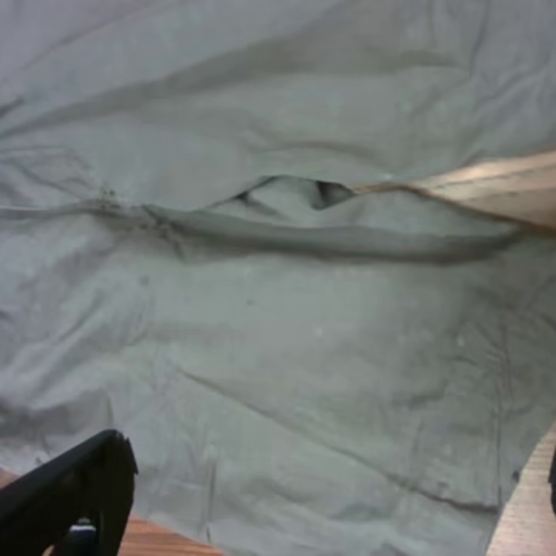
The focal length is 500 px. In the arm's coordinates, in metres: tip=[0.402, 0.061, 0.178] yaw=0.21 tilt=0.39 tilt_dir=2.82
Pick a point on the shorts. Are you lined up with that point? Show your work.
Shorts: pixel (284, 309)
Spot straight below the gripper: (462, 264)
Offset right in the image ≈ -0.106 m
Offset up in the image ≈ -0.037 m
Image right, in the arm's axes = (cos(yaw), sin(yaw)) = (cos(0.21), sin(0.21)) = (0.978, 0.208)
Image up, in the arm's axes = (-sin(yaw), cos(yaw)) = (-0.208, 0.978)
Move = offset right × image right + offset up × image up = -0.106 × (0.978, 0.208) + (-0.037) × (-0.208, 0.978) = (-0.096, -0.058) m
New position = tip + move = (0.402, 0.061) + (-0.096, -0.058) = (0.306, 0.003) m
Length of the move = √((-0.096)² + (-0.058)²) = 0.112 m
Lined up (within 0.02 m)? 0.112 ≥ 0.02, so no
